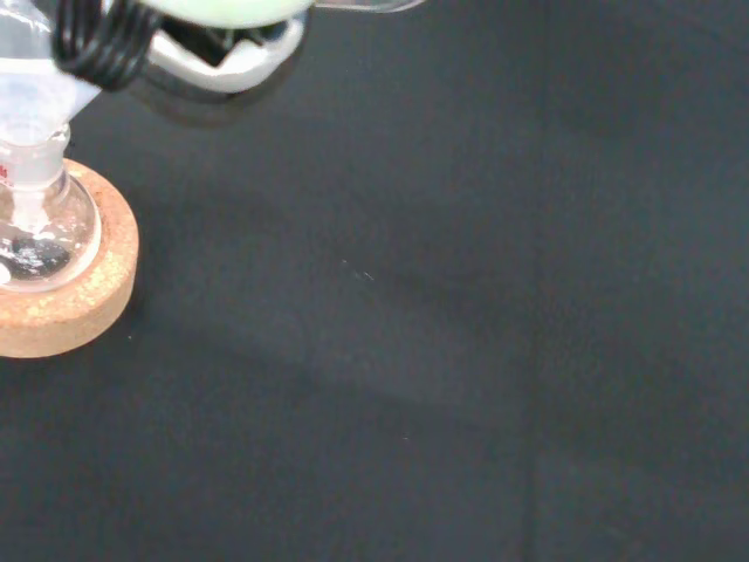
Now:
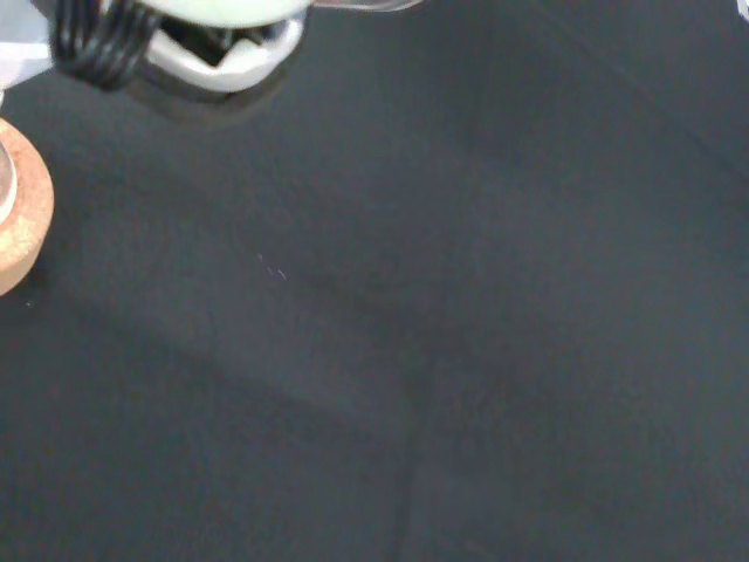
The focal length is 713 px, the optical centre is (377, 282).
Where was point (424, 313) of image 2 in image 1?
[521, 296]
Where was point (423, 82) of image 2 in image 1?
[485, 65]
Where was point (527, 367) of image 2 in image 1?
[642, 339]
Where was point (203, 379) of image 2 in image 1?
[304, 389]
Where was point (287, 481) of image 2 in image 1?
[403, 483]
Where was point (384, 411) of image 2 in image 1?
[493, 401]
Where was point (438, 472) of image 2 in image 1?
[561, 459]
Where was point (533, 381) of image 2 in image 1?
[651, 353]
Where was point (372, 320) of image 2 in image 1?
[467, 310]
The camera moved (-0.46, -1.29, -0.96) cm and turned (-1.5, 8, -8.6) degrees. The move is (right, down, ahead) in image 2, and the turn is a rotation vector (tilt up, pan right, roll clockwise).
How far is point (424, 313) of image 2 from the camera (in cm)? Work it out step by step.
In image 1: (521, 296)
Lens distortion: small
Without the rotation = (521, 296) rotated by (1.5, -8, 8.6) degrees = (418, 291)
Parallax in y = 291 - 313 = -22 px
Pixels from centre = 291 - 282 = 9 px
Depth = (focal length * move down - pixels from centre * move ahead) / parallax = (713 * (-1.29) - 9 * (-0.96)) / (-22) = (-919.77 - (-8.64)) / (-22) = -911.13 / (-22) = 41.4 cm
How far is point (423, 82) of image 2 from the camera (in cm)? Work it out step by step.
In image 1: (485, 65)
Lens distortion: small
Without the rotation = (485, 65) rotated by (1.5, -8, 8.6) degrees = (418, 59)
Parallax in y = 59 - 82 = -23 px
Pixels from centre = 59 - 282 = -223 px
Depth = (focal length * move down - pixels from centre * move ahead) / parallax = (713 * (-1.29) - (-223) * (-0.96)) / (-23) = (-919.77 - 214.08) / (-23) = -1133.85 / (-23) = 49.3 cm
